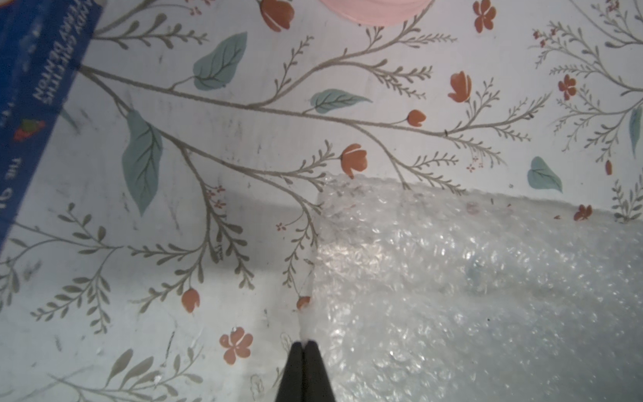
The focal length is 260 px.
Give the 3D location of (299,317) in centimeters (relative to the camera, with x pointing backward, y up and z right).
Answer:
(-13.1, -5.6, -1.2)

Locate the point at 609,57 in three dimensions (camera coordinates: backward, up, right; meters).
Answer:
(-0.184, 0.086, 0.185)

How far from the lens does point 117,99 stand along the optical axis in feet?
0.336

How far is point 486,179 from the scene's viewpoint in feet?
0.527

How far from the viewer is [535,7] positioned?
0.535 ft

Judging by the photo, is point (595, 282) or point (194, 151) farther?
point (595, 282)

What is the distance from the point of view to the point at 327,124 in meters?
0.130

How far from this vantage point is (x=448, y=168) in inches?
6.00

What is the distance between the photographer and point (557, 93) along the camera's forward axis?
173 mm

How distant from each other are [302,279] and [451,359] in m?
0.103

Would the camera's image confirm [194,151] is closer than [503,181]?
Yes

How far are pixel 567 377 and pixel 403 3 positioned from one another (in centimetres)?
24.3

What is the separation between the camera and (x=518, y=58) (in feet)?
0.531

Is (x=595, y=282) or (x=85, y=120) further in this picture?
(x=595, y=282)

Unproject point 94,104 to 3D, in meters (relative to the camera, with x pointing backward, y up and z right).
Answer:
(-0.100, 0.037, -0.093)

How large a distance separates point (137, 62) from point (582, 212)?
27.0 centimetres

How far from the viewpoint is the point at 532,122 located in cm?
16.8

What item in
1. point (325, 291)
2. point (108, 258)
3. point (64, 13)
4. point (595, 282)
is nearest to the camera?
point (64, 13)

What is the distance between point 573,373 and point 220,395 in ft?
0.750

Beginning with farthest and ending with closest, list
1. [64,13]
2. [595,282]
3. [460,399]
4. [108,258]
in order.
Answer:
[595,282] > [460,399] > [108,258] > [64,13]

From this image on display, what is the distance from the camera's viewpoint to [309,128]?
127mm

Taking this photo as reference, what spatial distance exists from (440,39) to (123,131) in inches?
6.35

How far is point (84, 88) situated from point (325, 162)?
0.347 feet
